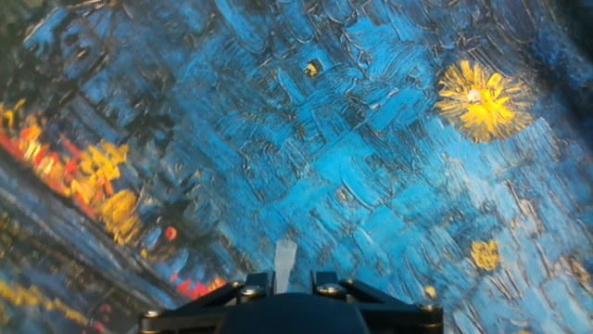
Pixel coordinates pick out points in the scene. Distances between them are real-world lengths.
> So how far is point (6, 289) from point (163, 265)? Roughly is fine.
Roughly 12 cm.
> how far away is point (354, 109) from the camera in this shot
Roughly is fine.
Depth: 28 cm.
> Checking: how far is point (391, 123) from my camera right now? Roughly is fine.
About 29 cm.
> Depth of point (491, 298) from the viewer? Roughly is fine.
31 cm, roughly.
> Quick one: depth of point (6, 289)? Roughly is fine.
30 cm from the camera.
